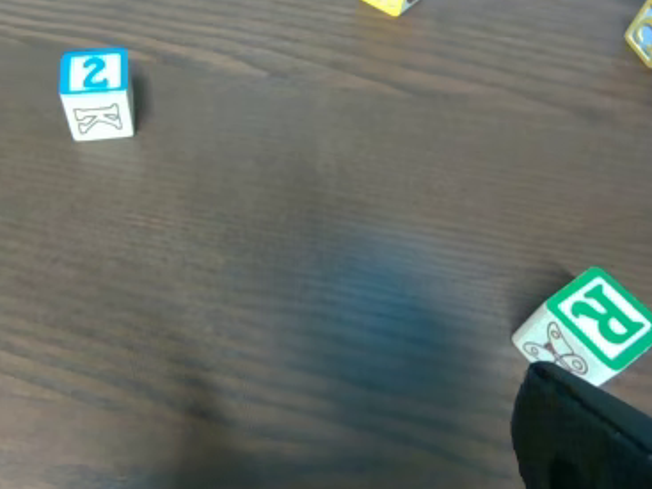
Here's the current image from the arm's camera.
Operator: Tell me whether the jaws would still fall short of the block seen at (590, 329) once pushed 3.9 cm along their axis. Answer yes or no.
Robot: Yes
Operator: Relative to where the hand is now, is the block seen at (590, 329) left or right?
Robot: Right
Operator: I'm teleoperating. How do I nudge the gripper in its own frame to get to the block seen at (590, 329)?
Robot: Right by 11.5 cm; down by 5.4 cm; forward by 8.0 cm
